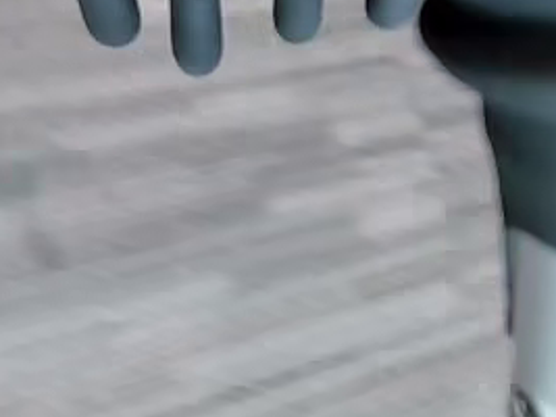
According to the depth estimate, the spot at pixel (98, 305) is 57 centimetres from the camera.
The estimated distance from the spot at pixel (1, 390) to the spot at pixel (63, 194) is 17 centimetres.
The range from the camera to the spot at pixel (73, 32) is 58 centimetres.
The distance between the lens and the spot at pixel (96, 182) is 57 centimetres.
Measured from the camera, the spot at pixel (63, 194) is 56 centimetres away.
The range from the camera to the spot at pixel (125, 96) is 59 centimetres.
